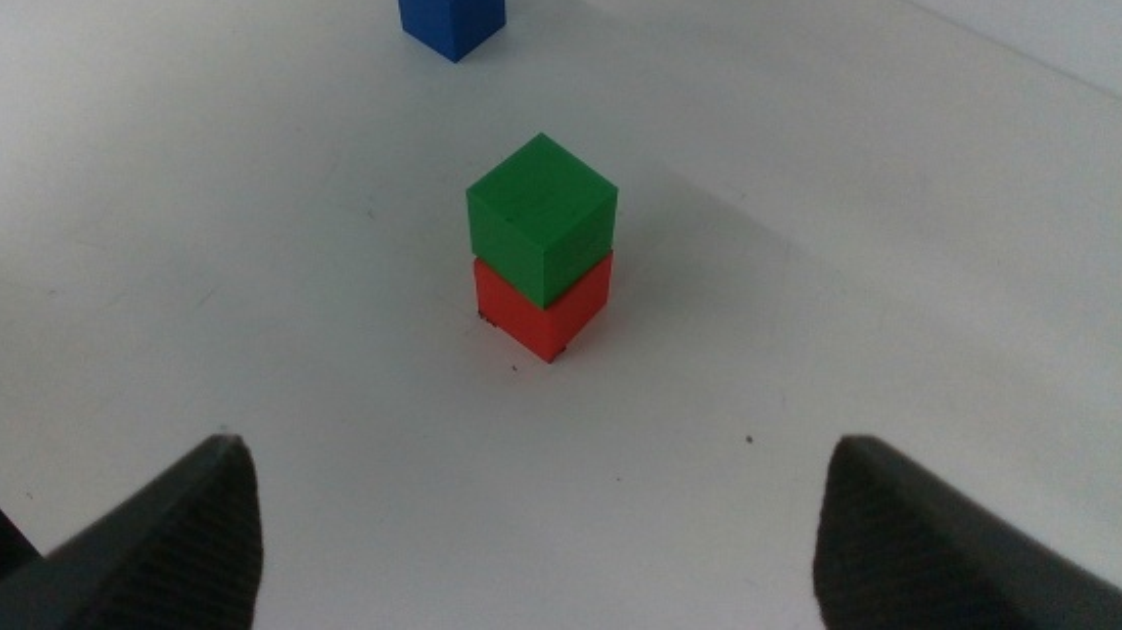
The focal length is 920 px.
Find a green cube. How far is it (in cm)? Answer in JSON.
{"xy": [540, 201], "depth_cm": 40.0}
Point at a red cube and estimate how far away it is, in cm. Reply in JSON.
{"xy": [540, 326], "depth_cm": 44.8}
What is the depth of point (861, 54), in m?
0.592
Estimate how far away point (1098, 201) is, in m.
0.523
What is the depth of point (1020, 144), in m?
0.548
